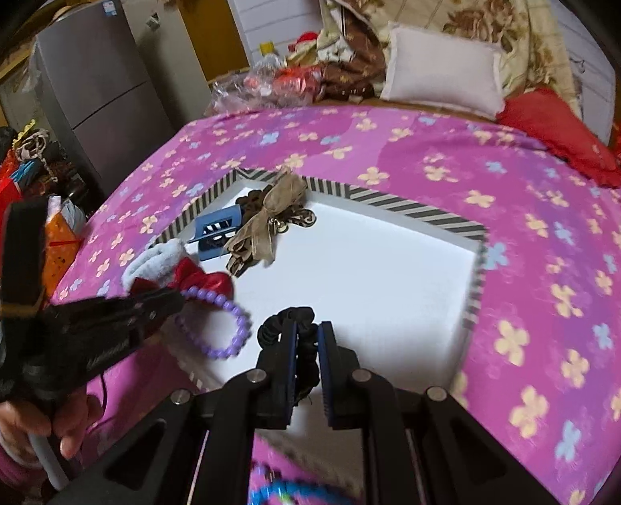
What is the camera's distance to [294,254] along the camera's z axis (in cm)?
24.7

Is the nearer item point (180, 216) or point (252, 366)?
point (252, 366)

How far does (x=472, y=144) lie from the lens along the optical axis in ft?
1.064

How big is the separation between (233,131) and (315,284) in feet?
1.839

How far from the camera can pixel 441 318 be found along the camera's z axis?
172mm

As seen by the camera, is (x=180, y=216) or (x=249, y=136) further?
(x=249, y=136)

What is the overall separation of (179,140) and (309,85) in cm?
46.4

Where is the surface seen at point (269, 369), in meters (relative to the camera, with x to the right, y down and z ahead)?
(-0.014, 0.039, 0.076)

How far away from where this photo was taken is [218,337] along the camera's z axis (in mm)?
201

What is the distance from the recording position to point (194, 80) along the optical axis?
3.668 feet

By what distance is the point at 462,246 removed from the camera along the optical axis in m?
0.207

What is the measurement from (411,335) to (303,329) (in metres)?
0.104

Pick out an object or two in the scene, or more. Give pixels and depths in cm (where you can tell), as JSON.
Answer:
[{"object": "white pillow", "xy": [442, 74], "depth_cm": 52.0}, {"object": "bed", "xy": [535, 239]}, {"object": "red cushion", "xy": [555, 130]}, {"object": "shallow white tray", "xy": [394, 203], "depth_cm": 22.8}]

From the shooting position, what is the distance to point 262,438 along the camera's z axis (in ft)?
0.372

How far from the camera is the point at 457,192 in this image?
268 millimetres

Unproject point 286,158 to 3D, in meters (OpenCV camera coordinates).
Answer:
(-0.040, -0.162, 0.400)

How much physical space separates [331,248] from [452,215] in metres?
0.123

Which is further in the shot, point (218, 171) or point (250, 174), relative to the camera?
point (218, 171)
